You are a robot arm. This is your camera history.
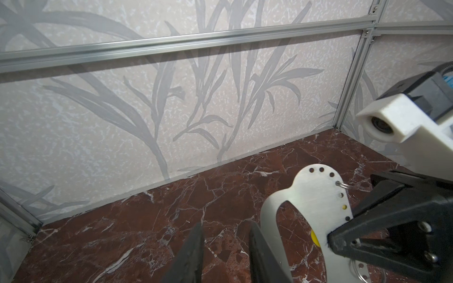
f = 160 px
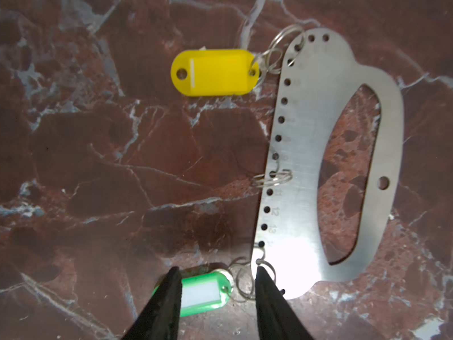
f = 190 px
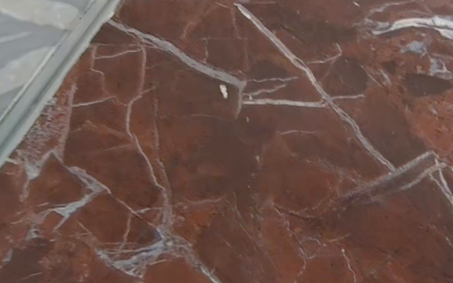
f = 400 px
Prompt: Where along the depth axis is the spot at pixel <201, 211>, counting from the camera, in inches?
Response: 8.6 inches

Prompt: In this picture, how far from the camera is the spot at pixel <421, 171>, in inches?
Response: 8.4 inches

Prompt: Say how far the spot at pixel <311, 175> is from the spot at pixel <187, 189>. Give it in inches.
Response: 2.7 inches

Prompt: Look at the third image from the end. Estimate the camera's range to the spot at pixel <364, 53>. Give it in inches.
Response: 23.5 inches

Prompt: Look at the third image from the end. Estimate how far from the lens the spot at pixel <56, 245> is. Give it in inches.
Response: 16.1 inches

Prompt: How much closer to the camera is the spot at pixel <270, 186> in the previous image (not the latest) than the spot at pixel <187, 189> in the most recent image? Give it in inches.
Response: 4.3 inches

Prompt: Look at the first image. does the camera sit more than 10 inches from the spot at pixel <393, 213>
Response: no

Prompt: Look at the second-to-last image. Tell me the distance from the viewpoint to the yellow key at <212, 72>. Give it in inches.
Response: 4.2 inches

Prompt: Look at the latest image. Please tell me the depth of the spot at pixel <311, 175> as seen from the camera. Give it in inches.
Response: 8.7 inches

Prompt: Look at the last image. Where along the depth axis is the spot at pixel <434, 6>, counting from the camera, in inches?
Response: 9.7 inches

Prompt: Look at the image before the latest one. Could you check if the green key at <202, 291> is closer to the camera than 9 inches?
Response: yes

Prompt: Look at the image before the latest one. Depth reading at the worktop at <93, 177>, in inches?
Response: 4.2 inches

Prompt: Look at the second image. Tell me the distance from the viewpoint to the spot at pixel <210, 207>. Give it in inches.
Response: 4.5 inches

